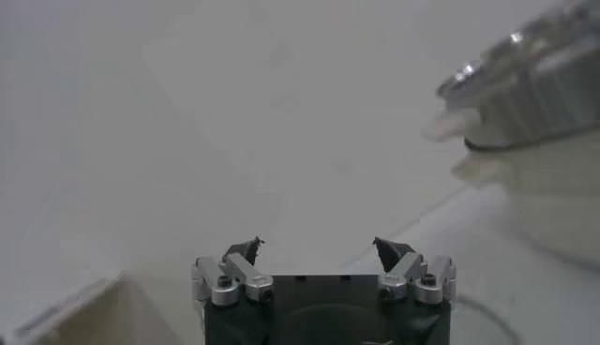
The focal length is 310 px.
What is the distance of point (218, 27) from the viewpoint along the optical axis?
0.612m

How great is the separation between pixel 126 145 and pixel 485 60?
668 millimetres

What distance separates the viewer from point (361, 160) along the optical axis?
2.105 feet

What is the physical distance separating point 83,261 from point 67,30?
1.604 feet

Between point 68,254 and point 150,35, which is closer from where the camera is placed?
point 150,35

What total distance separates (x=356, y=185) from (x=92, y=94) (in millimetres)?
581

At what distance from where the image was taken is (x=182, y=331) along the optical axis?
2.319 feet

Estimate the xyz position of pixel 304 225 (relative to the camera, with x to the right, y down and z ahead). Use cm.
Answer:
(0.6, 11.0, 66.2)

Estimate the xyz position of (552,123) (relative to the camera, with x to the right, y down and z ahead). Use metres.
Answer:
(0.205, -0.041, 0.249)

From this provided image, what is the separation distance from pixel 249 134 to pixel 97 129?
1.054 ft

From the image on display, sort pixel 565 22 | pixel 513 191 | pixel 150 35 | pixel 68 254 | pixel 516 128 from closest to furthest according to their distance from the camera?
pixel 516 128 < pixel 513 191 < pixel 565 22 < pixel 150 35 < pixel 68 254

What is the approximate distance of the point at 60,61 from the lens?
624mm

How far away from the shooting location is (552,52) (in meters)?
0.226

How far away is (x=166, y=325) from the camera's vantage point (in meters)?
0.705

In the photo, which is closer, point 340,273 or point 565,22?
point 565,22

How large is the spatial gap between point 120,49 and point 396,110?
0.573 meters

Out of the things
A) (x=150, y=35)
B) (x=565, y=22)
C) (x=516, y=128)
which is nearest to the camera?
(x=516, y=128)

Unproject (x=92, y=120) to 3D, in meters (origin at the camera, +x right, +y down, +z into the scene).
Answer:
(-0.438, -0.112, 0.640)

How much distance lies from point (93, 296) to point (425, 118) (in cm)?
76.2

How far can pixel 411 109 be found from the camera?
0.628 m

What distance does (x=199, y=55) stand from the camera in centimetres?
61.9

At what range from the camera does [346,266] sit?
659mm

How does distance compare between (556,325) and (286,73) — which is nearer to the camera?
(556,325)
